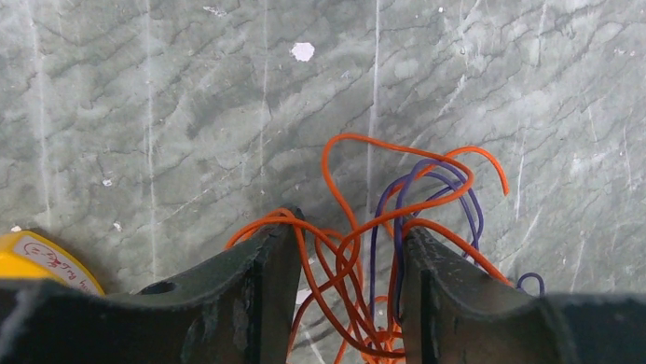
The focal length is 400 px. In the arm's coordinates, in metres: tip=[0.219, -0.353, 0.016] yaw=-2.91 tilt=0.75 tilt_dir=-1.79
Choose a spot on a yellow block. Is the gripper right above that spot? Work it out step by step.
Yellow block: at (20, 255)
Going straight down, the gripper lands at: (339, 208)
Gap right in the picture: about -0.097 m
Gap up in the picture: about 0.002 m
Picture right, in the arm's axes = (cos(yaw), sin(yaw)) = (cos(-2.91), sin(-2.91)) = (-0.973, -0.230)
Picture up, in the arm's axes = (-sin(yaw), cos(yaw)) = (0.230, -0.973)
Move = gap right * picture right + gap up * picture up = -0.097 * (-0.973, -0.230) + 0.002 * (0.230, -0.973) = (0.095, 0.020) m
Target = tip + move = (0.219, -0.353) + (0.095, 0.020) = (0.314, -0.333) m
Length of the move = sqrt(0.095^2 + 0.020^2) = 0.097 m
Lined up (within 0.02 m)? 0.097 >= 0.02, so no
